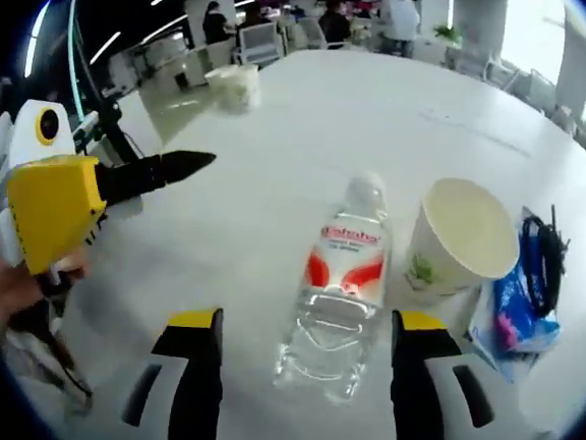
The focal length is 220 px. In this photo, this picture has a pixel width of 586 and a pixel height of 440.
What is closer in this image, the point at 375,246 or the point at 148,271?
the point at 375,246

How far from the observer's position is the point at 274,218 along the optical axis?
0.21 m

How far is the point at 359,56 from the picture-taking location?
1.961 ft

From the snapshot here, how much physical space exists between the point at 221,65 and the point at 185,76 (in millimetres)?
1273

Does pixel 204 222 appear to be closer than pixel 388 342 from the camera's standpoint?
No

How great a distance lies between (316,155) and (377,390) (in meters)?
0.25

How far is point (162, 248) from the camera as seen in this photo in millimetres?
207

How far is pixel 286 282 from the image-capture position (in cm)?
17.1

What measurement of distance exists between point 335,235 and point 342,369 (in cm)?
9.8

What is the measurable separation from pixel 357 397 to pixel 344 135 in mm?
297

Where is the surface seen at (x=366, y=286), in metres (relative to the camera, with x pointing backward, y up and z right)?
(-0.106, -0.036, 0.039)

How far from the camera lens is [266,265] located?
0.18 metres

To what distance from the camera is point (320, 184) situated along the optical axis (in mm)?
229

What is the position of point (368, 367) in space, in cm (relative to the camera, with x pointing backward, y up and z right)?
(-12.1, -10.6, 5.3)

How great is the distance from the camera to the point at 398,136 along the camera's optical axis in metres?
0.27

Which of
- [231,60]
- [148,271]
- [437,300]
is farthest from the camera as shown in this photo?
[231,60]

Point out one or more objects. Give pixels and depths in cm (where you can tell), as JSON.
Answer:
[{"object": "empty paper cup", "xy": [464, 235], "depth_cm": 12.1}, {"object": "blue packet", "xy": [517, 320]}, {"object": "coiled black cable", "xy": [543, 259]}, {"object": "white table", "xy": [303, 121], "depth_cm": 31.5}, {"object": "clear plastic water bottle", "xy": [349, 249]}]

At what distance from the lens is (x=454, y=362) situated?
49 mm
